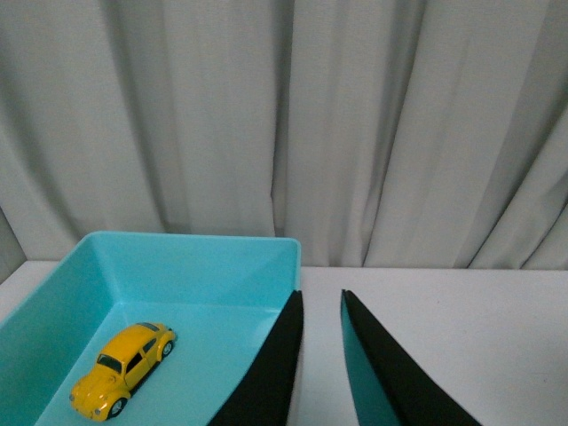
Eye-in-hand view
From the wrist camera view, how far is the beetle at [122, 368] from the fingertips? Tell me briefly.
Answer:
The straight-line distance between the gripper tips and the beetle at [122, 368] is 28.4 cm.
